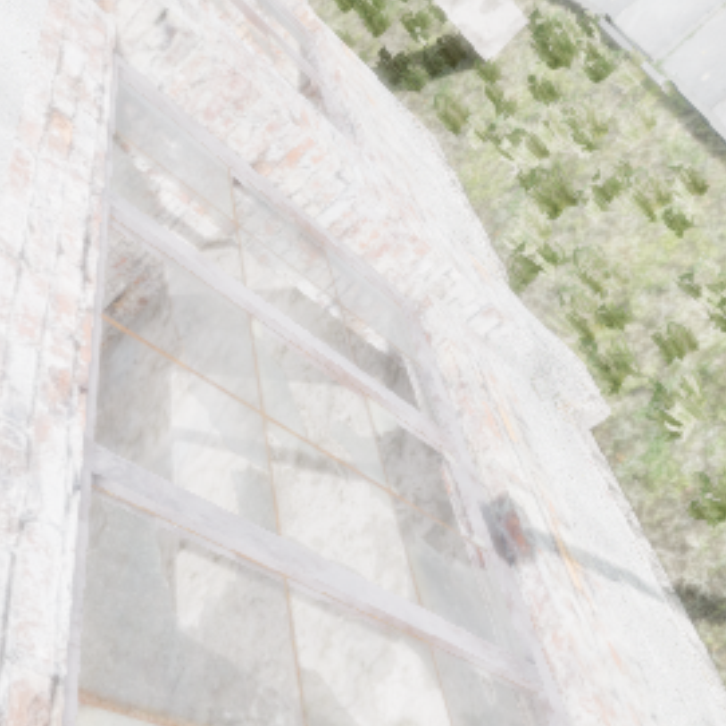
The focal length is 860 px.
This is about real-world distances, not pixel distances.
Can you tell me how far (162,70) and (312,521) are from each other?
314 centimetres

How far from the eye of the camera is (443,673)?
4.52m

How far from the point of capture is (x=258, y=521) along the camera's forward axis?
6440 millimetres

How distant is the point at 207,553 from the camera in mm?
6701

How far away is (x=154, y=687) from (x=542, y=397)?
360cm

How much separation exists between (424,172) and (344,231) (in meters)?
3.18

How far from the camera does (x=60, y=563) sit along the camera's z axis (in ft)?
5.35

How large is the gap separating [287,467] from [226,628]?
1.28 meters

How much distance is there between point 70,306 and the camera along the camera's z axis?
7.33 feet

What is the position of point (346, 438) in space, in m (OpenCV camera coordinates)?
(-0.11, 0.57, 6.20)

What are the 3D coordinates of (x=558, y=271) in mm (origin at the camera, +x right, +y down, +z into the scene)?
(1663, -735, 7365)

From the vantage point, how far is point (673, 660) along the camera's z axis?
166 inches

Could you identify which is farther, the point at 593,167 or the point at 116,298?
the point at 116,298

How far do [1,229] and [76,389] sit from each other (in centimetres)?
51

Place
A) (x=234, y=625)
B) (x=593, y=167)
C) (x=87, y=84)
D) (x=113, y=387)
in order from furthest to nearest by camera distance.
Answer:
1. (x=113, y=387)
2. (x=593, y=167)
3. (x=234, y=625)
4. (x=87, y=84)

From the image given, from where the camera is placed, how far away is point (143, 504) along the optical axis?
2159 millimetres

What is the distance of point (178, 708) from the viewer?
596 centimetres

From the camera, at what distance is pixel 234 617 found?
604 centimetres

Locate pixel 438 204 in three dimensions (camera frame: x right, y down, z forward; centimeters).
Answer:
(63, -128, 731)

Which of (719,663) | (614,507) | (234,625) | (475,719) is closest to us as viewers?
(475,719)

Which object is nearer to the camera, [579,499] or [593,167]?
[579,499]

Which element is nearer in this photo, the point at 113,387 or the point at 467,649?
the point at 467,649

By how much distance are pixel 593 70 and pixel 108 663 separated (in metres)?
6.82
